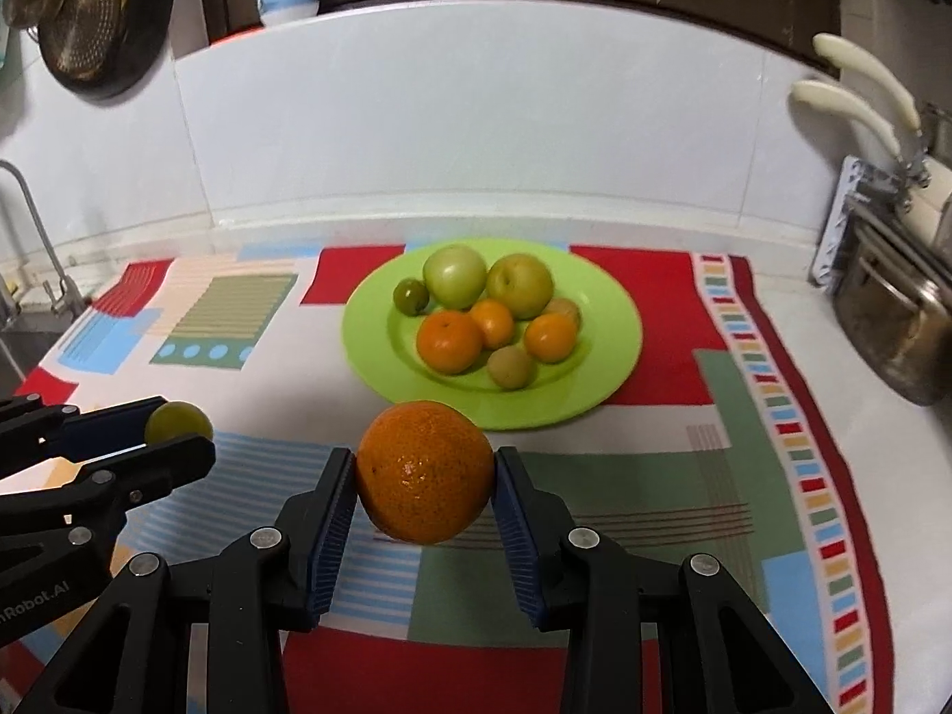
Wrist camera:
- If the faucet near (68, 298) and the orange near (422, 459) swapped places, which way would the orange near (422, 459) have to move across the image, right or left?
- left
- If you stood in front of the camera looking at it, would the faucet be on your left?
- no
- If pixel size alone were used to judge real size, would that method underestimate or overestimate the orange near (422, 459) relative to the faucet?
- overestimate
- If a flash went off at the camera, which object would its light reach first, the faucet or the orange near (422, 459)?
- the orange
